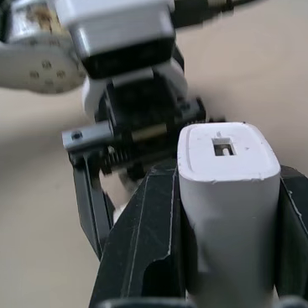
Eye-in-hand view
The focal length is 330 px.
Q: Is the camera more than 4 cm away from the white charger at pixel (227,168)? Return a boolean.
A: true
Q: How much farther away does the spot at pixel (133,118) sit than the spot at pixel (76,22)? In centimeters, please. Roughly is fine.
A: ~4 cm
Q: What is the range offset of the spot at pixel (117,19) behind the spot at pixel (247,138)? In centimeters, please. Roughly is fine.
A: ~5 cm
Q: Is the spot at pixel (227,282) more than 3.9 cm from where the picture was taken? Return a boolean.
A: true
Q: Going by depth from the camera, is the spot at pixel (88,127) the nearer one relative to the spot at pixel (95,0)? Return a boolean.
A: false
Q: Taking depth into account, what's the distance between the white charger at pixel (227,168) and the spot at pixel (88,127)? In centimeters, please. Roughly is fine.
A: ~11 cm
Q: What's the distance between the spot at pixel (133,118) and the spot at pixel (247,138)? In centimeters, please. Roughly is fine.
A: ~10 cm
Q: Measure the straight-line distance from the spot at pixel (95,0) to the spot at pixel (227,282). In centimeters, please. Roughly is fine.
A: ~11 cm
